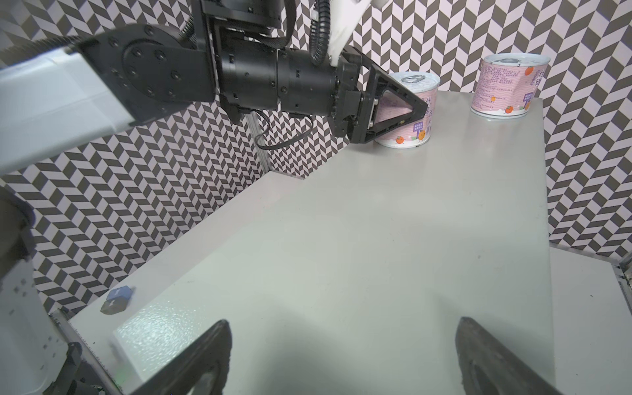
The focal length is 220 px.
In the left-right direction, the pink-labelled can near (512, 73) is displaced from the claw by 20.3 centimeters to the right.
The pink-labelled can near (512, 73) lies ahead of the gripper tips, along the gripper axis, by 23.0 centimeters.
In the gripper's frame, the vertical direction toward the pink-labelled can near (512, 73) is up.
